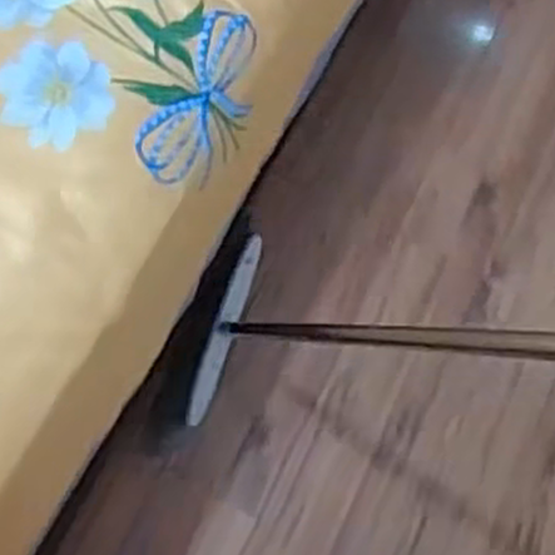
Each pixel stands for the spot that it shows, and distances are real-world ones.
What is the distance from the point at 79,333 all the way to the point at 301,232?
1.899 ft

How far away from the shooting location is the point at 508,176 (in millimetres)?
1316

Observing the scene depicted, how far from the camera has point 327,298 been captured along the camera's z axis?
49.21 inches

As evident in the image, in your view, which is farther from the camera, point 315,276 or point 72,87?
point 315,276

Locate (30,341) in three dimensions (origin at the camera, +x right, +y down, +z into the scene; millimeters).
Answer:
(-179, 47, 697)

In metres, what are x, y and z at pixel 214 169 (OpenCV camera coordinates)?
(-0.052, -0.090, 0.804)

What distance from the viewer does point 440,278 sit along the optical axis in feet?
4.14

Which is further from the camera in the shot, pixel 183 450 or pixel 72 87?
pixel 183 450

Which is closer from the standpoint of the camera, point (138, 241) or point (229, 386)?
point (138, 241)

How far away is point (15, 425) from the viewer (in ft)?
2.28

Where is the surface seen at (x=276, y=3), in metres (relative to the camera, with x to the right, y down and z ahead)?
(0.000, -0.229, 0.798)

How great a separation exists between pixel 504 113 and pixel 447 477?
480 millimetres

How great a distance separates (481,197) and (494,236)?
0.05 meters

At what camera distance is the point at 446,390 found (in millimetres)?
1219

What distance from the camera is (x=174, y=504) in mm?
1152

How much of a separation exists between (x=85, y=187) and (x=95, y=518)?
0.55m

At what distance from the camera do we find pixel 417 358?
1216 millimetres

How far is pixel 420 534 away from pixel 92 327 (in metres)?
0.61

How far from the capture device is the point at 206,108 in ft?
2.50

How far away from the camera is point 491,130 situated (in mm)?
1317

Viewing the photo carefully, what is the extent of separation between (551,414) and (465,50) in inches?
18.70
